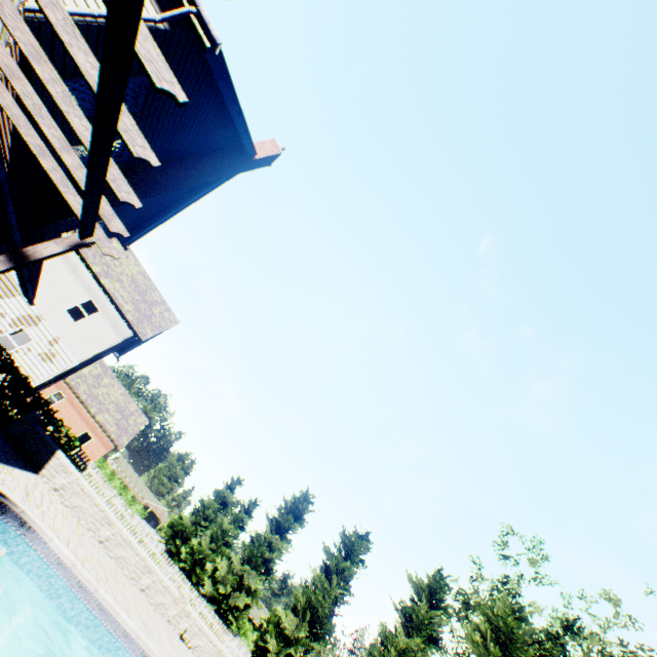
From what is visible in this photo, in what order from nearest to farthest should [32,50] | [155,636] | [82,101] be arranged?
[32,50] → [82,101] → [155,636]

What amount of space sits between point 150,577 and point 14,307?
51.4ft

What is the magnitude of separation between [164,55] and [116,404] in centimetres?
4144

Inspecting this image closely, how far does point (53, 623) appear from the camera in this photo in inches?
287

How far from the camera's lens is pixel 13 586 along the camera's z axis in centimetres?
702

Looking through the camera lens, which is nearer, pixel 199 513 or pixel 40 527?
pixel 40 527

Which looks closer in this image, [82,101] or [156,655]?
[82,101]

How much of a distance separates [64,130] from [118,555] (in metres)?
13.7

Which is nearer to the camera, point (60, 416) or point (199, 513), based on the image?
point (60, 416)

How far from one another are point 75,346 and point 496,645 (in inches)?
1132

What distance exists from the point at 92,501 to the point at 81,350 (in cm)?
1076

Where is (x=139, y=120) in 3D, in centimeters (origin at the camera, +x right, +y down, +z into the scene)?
(-456, -500, 791)

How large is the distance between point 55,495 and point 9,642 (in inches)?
206

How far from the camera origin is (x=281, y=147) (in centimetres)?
1354

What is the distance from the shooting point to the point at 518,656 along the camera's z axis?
1670 cm

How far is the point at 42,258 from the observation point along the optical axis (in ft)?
13.5

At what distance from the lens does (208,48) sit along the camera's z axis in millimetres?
6359

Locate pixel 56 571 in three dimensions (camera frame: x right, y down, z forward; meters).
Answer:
(-6.18, 5.52, 7.47)

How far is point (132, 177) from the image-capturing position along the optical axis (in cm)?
956

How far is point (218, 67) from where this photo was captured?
697 centimetres

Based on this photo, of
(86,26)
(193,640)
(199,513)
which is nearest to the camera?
(86,26)

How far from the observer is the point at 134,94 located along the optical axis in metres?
7.31

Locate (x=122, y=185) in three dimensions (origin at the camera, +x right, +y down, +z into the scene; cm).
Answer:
(-212, -148, 339)
